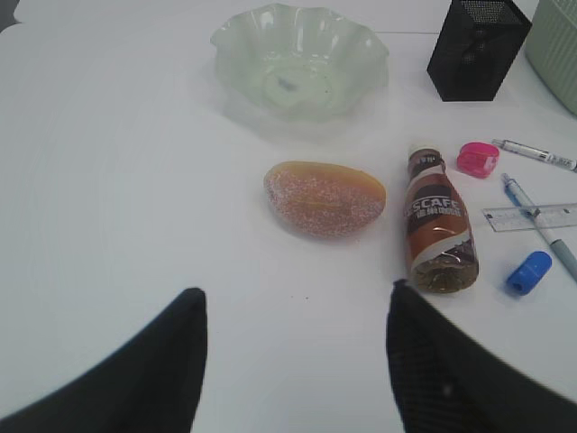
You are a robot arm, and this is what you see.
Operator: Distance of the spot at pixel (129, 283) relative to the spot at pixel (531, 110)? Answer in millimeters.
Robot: 536 millimeters
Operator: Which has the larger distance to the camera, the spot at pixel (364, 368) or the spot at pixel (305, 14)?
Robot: the spot at pixel (305, 14)
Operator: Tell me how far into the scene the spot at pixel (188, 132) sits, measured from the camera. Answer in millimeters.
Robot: 511 millimeters
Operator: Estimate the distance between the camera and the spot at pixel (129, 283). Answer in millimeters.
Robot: 385 millimeters
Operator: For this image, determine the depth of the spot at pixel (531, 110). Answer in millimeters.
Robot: 590 millimeters
